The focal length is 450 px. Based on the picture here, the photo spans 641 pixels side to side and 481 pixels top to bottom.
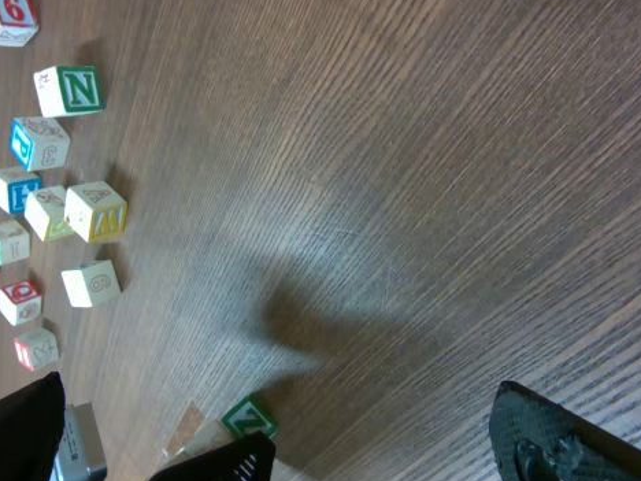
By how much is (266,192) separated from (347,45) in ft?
0.283

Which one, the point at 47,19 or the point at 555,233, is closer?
the point at 555,233

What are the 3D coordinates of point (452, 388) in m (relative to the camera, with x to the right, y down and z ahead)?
(0.062, 0.071, 0.219)

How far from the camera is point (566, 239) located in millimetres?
176

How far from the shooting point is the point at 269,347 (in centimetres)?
27.6

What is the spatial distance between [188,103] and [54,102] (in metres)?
0.102

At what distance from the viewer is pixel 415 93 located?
0.620ft

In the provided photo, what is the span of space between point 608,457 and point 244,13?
226mm

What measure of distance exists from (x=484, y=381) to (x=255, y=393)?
0.151m

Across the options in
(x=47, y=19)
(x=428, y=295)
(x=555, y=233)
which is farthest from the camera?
(x=47, y=19)

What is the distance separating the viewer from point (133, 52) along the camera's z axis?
26.8cm

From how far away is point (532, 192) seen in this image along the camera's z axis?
17.8 centimetres

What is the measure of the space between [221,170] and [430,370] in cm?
15.7

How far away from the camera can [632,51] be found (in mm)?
152

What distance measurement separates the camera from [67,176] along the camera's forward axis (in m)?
0.346

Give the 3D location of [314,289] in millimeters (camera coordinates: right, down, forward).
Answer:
(-4, 27, 245)

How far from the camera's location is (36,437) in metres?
0.079

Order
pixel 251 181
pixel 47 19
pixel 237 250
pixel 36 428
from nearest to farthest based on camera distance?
1. pixel 36 428
2. pixel 251 181
3. pixel 237 250
4. pixel 47 19

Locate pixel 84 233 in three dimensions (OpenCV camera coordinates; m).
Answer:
(-0.168, -0.005, 0.301)

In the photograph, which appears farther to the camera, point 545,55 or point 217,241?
point 217,241

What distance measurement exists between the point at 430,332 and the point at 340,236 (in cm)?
6.3

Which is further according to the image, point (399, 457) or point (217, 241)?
point (217, 241)

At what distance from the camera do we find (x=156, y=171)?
287 millimetres
